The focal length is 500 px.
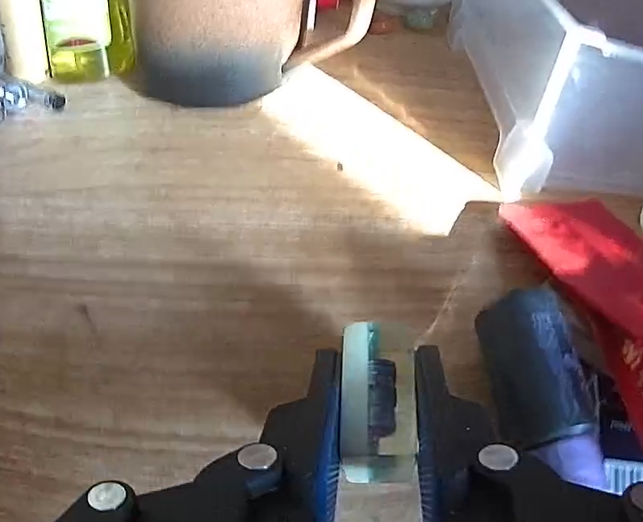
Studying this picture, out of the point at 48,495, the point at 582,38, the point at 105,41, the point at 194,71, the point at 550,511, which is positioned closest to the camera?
the point at 550,511

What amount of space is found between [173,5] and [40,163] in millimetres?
90

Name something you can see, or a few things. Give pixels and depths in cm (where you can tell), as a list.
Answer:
- small clear block (374, 403)
- wooden desk (58, 322): 14.4 cm

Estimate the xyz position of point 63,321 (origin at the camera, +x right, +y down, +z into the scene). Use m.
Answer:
(-0.084, 0.020, 0.144)

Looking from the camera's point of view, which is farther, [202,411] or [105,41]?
[105,41]

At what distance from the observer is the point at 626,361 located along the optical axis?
117mm

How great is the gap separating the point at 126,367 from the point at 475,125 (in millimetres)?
190

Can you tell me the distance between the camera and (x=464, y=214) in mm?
186

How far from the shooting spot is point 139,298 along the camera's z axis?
15.3 centimetres

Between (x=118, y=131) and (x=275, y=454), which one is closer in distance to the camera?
(x=275, y=454)

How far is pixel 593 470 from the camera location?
0.099 meters

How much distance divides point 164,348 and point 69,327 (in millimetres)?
34

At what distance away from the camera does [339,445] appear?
92 millimetres

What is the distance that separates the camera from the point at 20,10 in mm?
203

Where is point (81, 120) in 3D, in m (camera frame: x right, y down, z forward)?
(-0.119, -0.066, 0.215)

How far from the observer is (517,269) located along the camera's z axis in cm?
16.9

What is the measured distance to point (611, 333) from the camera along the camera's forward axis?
4.91 inches
